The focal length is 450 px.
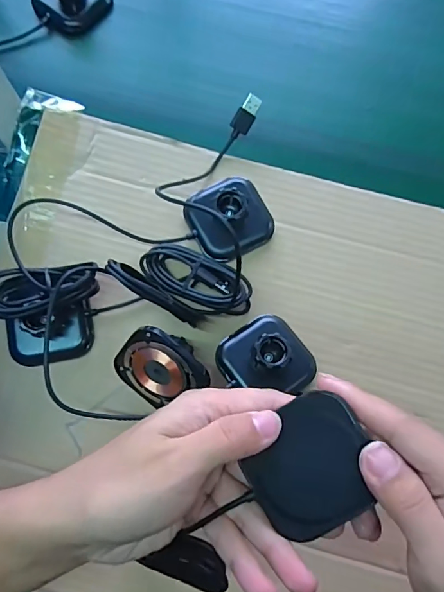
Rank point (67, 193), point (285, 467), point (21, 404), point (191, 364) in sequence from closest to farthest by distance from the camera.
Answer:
point (285, 467)
point (191, 364)
point (21, 404)
point (67, 193)

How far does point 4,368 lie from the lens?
322mm

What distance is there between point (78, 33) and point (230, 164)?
0.196 metres

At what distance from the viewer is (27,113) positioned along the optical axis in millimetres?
355

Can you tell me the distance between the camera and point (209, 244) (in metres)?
0.339

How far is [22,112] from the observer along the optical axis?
1.153 ft

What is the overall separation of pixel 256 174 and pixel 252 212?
3.5cm

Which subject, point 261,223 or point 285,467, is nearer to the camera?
point 285,467

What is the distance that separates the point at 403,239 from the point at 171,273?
0.594ft

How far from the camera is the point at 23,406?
318 mm

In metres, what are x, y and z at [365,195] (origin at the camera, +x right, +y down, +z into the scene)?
(0.114, -0.080, 0.359)

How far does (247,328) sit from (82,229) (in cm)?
14.6

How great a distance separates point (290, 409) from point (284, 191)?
0.193 meters

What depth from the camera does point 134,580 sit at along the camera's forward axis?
288mm

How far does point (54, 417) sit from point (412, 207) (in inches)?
12.48

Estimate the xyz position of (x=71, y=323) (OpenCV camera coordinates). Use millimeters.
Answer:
(-112, 20, 331)

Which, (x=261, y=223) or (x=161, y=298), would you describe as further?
(x=261, y=223)

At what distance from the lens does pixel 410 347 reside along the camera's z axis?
0.338 m

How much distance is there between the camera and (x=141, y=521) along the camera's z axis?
0.188 meters

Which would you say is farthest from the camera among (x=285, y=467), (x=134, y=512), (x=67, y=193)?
(x=67, y=193)

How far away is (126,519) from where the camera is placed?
0.188 m

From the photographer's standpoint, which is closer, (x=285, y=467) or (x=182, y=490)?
(x=182, y=490)

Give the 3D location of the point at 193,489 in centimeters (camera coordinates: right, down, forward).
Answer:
(-1.2, 8.5, 19.3)
